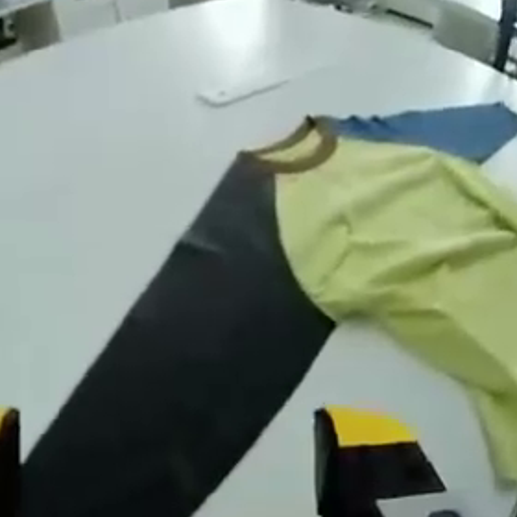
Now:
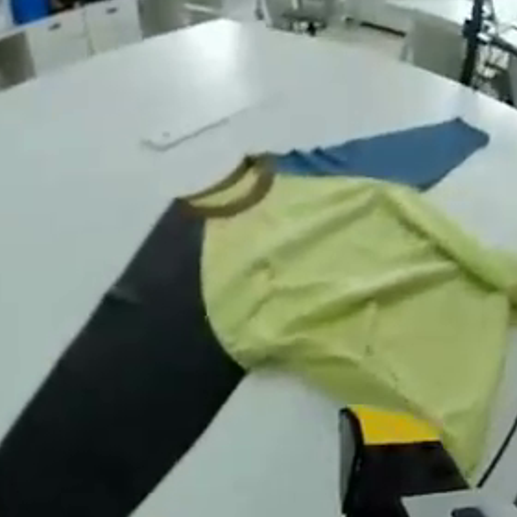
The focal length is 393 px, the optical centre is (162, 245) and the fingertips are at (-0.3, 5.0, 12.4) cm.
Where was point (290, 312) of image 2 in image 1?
[375, 266]
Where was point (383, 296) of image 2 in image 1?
[454, 258]
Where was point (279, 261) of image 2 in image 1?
[356, 217]
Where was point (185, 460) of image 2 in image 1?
[282, 414]
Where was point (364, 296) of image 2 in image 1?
[439, 257]
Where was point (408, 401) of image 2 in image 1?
[491, 357]
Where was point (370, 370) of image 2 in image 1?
[459, 323]
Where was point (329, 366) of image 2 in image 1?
[417, 320]
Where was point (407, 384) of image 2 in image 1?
[483, 343]
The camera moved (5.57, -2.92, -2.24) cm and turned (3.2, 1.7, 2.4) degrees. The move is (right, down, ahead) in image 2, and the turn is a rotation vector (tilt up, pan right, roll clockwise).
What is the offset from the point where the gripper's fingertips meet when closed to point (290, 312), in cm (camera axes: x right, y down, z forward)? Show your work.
Match in image 1: (375, 266)
Lens distortion: too large to triangulate
Depth ≈ 31.1 cm
Right of the camera ≈ 10.6 cm
Down from the camera ≈ 5.6 cm
Offset = (right, down, depth) - fingertips = (10.6, 5.6, 31.1) - (-0.3, 5.0, 12.4) = (10.9, 0.6, 18.7) cm
Would the fingertips close on that exact spot? no
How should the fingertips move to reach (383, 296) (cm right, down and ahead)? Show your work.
Match in image 1: (454, 258)
Lens distortion: too large to triangulate
Depth ≈ 30.4 cm
Right of the camera ≈ 19.4 cm
Down from the camera ≈ 4.5 cm
Offset = (right, down, depth) - fingertips = (19.4, 4.5, 30.4) - (-0.3, 5.0, 12.4) = (19.7, -0.5, 18.0) cm
Would the fingertips close on that exact spot? no
